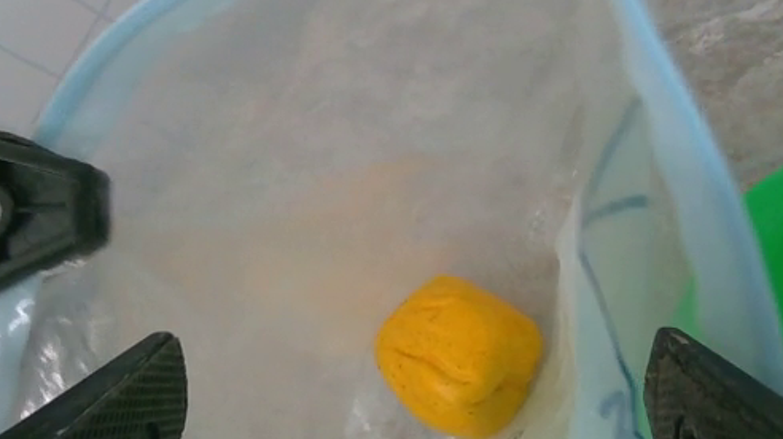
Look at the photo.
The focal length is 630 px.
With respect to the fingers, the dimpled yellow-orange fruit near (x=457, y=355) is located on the right.
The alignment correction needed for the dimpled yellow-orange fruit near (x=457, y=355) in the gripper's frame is 2 centimetres right and 14 centimetres down.
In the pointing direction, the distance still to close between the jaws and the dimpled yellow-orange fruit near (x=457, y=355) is 14 centimetres.
